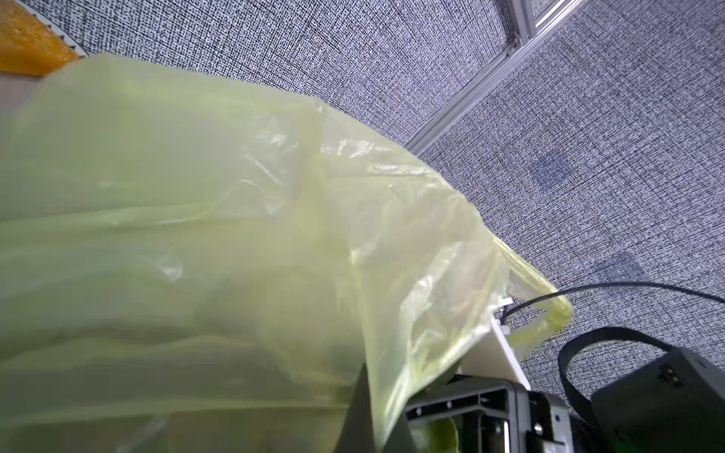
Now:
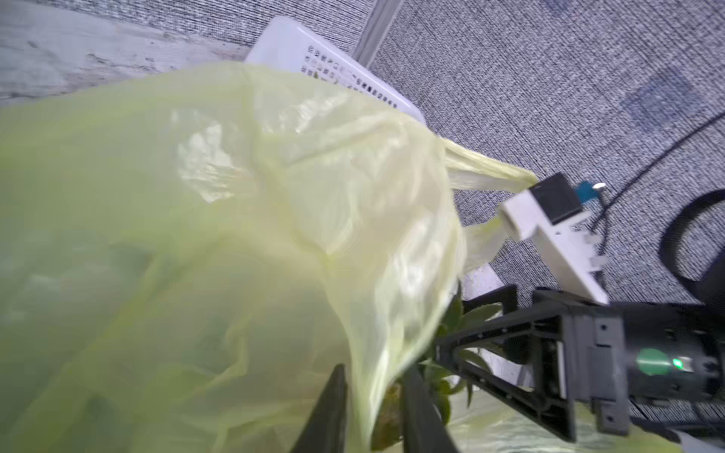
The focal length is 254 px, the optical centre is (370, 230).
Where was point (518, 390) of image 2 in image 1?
moved
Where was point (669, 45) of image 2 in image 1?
[625, 236]
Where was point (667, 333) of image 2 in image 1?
moved
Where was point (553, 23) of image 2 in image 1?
[541, 194]
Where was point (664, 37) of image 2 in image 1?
[621, 230]
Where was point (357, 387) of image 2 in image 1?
moved
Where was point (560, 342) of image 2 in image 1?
moved
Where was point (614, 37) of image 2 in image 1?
[585, 218]
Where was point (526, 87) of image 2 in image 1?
[518, 232]
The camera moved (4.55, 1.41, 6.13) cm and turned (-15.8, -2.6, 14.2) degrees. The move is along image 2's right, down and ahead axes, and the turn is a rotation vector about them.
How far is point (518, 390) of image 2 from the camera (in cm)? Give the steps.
Same point in image 1: it moved, so can't triangulate
Estimated depth ≈ 14.8 cm
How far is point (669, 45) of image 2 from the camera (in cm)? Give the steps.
Same point in image 1: (625, 236)
Lens distortion: small, but non-square pixels can throw off triangulation
Estimated depth ≈ 35.5 cm
